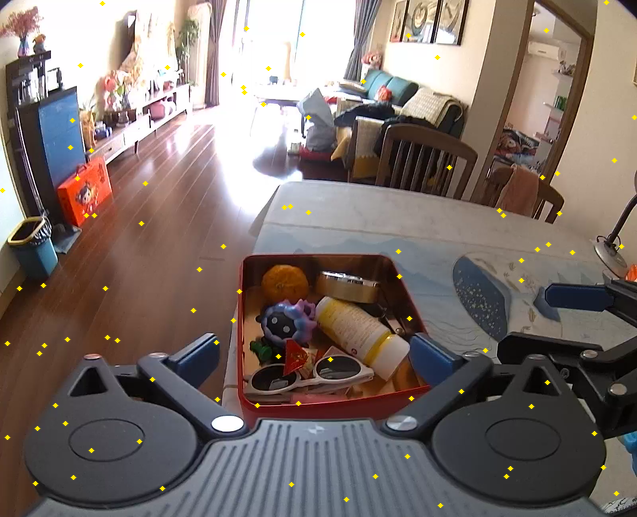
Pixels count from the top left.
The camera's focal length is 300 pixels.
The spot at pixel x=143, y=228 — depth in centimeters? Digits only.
160
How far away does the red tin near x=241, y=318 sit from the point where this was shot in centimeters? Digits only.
27
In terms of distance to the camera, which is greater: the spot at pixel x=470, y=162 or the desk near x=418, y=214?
spot at pixel x=470, y=162
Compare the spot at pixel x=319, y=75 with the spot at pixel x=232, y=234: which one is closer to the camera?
spot at pixel x=232, y=234
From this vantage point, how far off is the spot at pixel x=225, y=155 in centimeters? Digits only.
256
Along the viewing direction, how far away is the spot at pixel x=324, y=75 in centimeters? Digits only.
401
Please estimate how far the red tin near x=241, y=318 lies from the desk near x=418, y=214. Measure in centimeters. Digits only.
45
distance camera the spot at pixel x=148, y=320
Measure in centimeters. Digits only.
114
